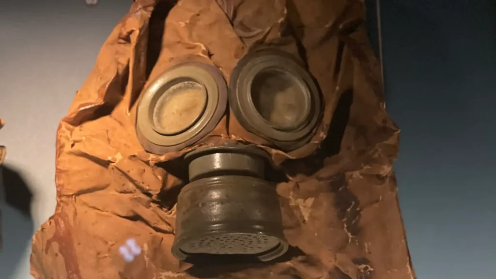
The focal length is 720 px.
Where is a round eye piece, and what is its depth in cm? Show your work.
Pixel: (180, 107)
Endpoints: (142, 144), (219, 70)
Span in pixels = √((219 - 142)² + (144 - 70)²) = 107 px
Actual span ≈ 9.8 cm
Depth = focal length × actual span / span in pixels = 720 × 9.8 / 107 = 65.9 cm
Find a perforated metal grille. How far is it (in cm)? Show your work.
Pixel: (231, 243)
Endpoints: (180, 247), (279, 241)
Span in pixels = √((279 - 180)² + (247 - 241)²) = 99 px
Actual span ≈ 8.6 cm
Depth = focal length × actual span / span in pixels = 720 × 8.6 / 99 = 62.5 cm
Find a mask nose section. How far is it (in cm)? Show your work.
Pixel: (228, 205)
Endpoints: (222, 146), (234, 254)
Span in pixels = √((234 - 222)² + (254 - 146)²) = 109 px
Actual span ≈ 9.4 cm
Depth = focal length × actual span / span in pixels = 720 × 9.4 / 109 = 62.1 cm
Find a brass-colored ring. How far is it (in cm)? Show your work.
Pixel: (252, 112)
Endpoints: (242, 58), (307, 141)
Span in pixels = √((307 - 242)² + (141 - 58)²) = 105 px
Actual span ≈ 9.5 cm
Depth = focal length × actual span / span in pixels = 720 × 9.5 / 105 = 65.1 cm
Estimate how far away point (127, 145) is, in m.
0.686
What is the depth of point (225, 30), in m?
0.690
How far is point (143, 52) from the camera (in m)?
0.699
